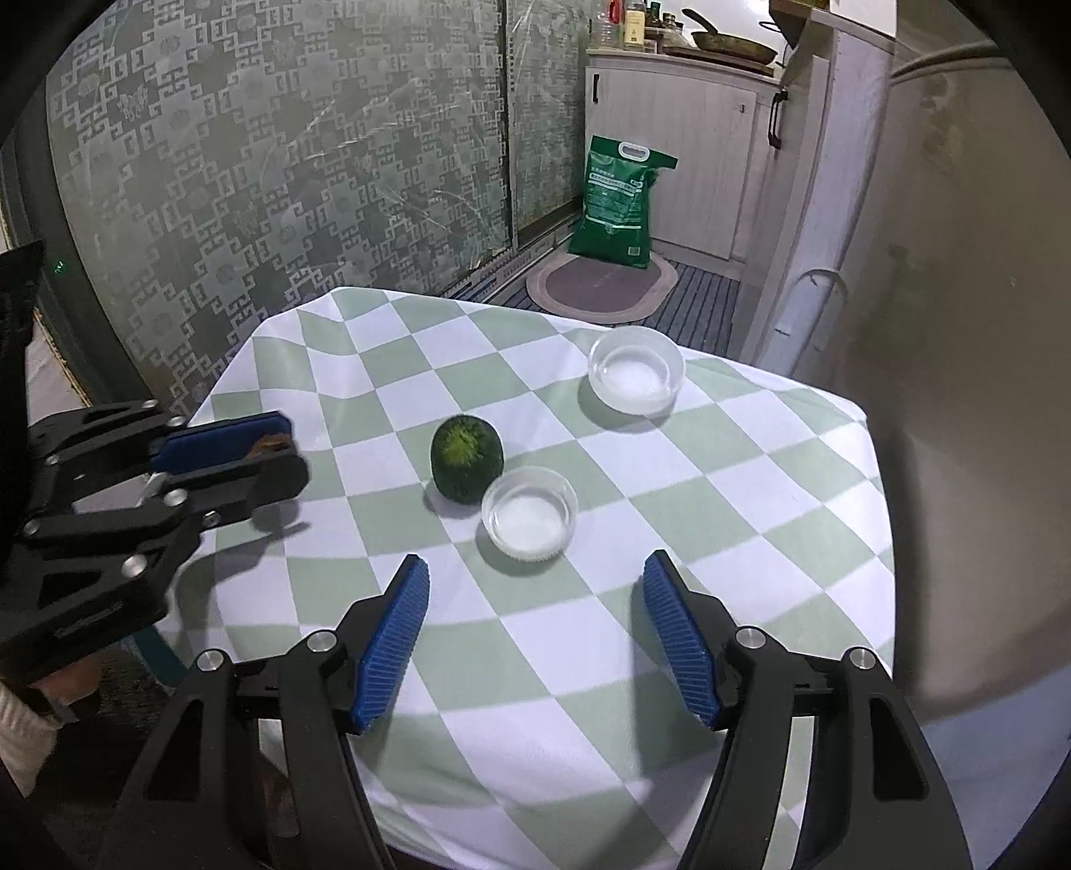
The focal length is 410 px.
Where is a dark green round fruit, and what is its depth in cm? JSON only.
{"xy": [466, 459], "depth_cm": 13.6}
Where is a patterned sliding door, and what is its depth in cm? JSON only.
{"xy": [282, 168], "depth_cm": 38.4}
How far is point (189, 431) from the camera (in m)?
0.11
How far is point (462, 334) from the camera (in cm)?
19.6
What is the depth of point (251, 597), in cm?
10.5
